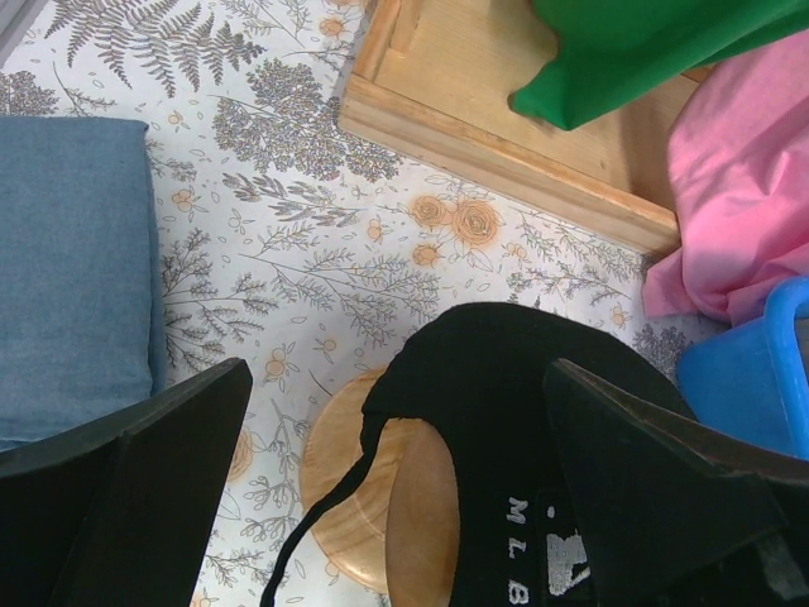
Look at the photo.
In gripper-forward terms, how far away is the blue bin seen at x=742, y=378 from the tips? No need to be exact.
0.11m
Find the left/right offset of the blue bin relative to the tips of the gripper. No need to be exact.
0.25m to the right
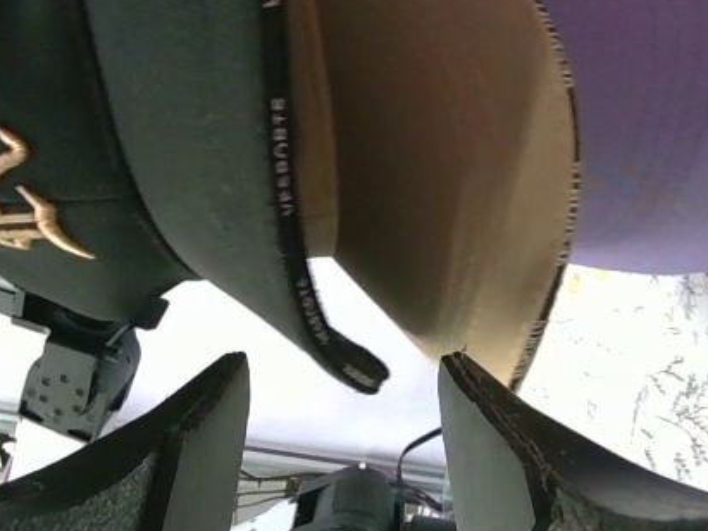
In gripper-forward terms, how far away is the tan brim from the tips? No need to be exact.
0.04m
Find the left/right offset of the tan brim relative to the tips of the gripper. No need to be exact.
0.02m to the right
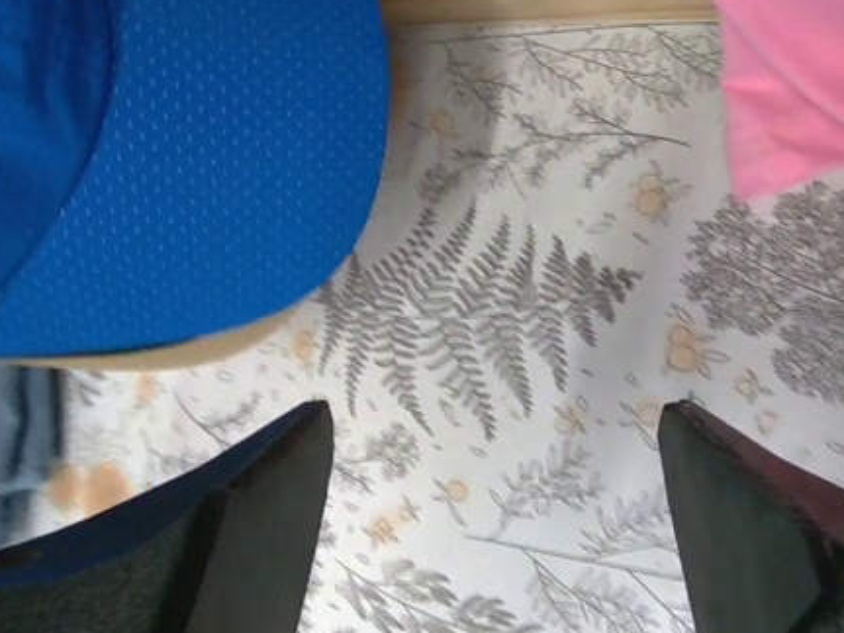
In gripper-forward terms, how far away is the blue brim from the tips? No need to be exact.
0.09m
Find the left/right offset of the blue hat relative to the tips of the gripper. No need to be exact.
0.10m to the left
